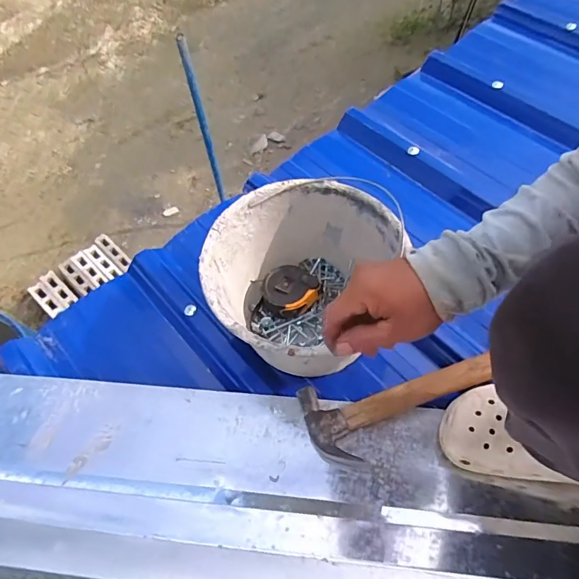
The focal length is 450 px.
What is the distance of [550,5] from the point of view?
3.403 ft

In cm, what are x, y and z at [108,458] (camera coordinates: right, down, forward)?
(-24.0, 22.4, 59.8)

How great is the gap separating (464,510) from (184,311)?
0.47m

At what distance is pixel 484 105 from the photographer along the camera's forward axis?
3.017 feet

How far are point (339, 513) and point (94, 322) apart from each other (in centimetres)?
48.0

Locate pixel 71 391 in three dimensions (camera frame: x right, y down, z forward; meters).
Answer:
(-0.314, 0.148, 0.649)

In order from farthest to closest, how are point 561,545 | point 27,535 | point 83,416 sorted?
point 83,416, point 27,535, point 561,545

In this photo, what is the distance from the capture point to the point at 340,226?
2.189 ft

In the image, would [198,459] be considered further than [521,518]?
Yes

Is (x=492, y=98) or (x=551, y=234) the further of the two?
(x=492, y=98)

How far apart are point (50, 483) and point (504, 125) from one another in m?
0.97

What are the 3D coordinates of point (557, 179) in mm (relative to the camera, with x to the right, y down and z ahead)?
(226, -93, 379)

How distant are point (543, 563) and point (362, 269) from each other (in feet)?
1.25

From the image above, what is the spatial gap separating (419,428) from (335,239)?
0.958ft

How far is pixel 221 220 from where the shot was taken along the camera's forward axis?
0.60 m

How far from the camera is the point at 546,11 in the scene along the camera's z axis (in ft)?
3.37

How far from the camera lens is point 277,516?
541 millimetres

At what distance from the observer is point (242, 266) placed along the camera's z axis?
0.69 metres

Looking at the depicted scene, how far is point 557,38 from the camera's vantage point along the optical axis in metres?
0.98

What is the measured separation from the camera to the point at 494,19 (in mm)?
1021

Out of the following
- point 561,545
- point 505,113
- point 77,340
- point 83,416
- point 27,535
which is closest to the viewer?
point 561,545

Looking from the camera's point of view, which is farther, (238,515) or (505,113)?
(505,113)

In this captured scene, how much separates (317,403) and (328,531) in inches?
5.91
